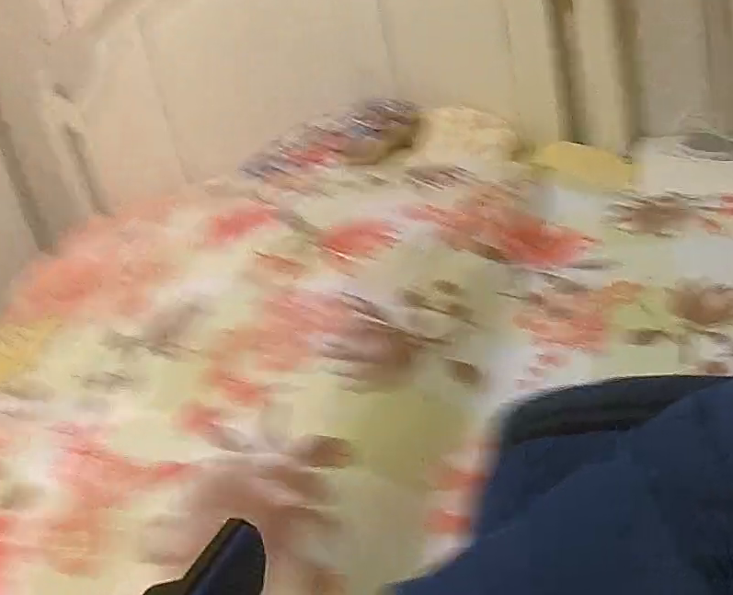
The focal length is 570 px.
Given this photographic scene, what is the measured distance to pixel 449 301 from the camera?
0.330m

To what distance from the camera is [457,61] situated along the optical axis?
1.073 metres

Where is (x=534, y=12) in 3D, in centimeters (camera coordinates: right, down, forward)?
(28.9, -55.6, 95.9)

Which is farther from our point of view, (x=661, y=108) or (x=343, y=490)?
(x=661, y=108)

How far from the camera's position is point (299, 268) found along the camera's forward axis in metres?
0.353

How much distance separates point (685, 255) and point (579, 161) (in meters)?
0.681

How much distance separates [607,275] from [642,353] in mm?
87

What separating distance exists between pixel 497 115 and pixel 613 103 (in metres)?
0.234

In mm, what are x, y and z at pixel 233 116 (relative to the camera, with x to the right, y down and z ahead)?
(-342, -444, 1331)

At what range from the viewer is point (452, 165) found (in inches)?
18.81

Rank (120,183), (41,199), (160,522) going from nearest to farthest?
1. (160,522)
2. (120,183)
3. (41,199)

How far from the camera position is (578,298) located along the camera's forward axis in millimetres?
333

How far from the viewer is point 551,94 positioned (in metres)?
1.033

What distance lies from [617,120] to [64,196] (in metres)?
1.699

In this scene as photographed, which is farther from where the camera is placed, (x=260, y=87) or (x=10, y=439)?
(x=260, y=87)

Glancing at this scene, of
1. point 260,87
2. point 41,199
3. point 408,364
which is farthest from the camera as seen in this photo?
point 41,199

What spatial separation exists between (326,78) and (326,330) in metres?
1.030

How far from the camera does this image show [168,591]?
0.084 meters

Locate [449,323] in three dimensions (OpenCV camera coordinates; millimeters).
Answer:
(46, 14, 314)

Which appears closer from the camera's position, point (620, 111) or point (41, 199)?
point (620, 111)

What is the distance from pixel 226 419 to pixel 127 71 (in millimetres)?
1435

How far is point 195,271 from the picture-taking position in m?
0.395

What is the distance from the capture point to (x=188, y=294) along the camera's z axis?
370 mm
